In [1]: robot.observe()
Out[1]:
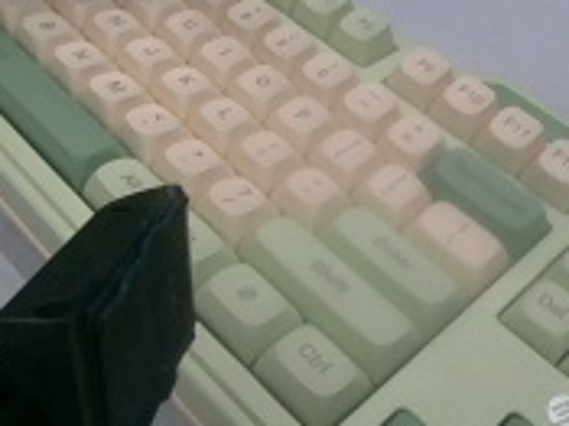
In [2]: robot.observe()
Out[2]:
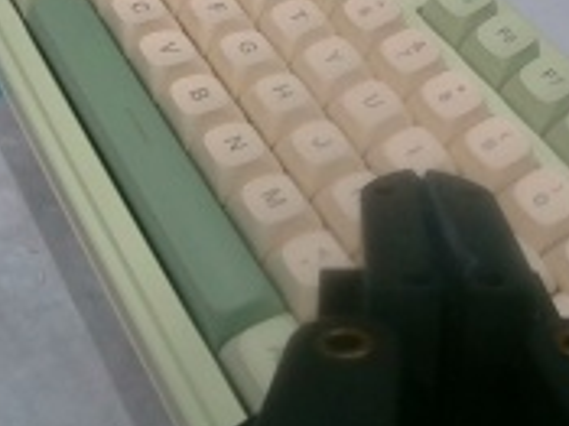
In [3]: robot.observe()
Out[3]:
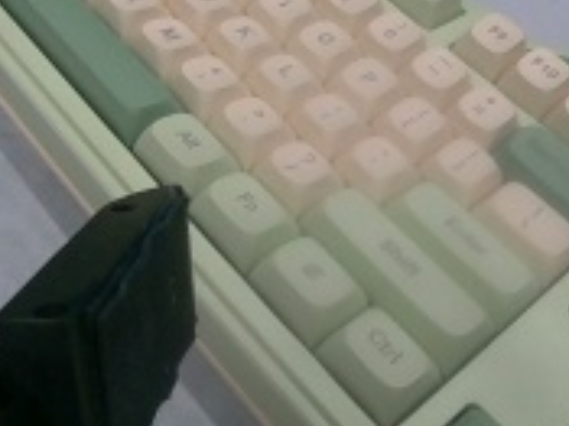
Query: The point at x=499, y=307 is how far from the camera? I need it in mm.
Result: 160 mm
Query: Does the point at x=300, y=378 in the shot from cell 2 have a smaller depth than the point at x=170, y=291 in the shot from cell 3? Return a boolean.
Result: True
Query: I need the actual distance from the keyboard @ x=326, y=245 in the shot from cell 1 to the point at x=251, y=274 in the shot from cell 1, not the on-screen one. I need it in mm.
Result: 24 mm
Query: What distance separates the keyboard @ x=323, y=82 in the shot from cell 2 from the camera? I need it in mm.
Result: 191 mm
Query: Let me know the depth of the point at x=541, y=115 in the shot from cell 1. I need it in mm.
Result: 233 mm
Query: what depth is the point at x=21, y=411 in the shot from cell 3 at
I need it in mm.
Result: 71 mm
